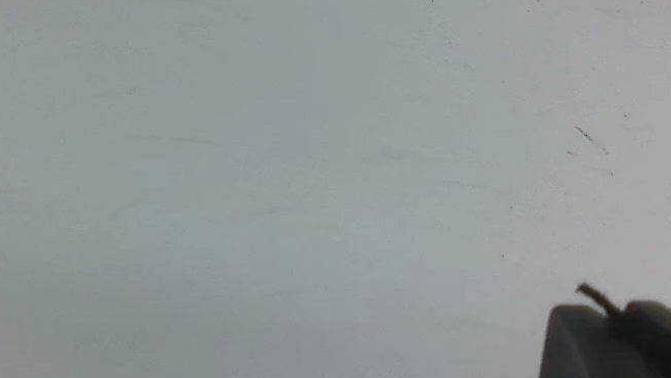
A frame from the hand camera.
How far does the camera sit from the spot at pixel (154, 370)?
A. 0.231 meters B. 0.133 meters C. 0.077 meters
A.
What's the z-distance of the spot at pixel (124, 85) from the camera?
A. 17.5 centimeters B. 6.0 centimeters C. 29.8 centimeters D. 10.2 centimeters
C.
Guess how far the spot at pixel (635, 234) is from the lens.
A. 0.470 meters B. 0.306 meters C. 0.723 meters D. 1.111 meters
B.
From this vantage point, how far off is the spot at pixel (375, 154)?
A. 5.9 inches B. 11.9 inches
B.
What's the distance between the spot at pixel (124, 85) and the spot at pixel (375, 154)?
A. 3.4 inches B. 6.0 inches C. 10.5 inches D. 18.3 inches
A.
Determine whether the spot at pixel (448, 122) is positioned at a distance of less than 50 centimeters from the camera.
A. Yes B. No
A.
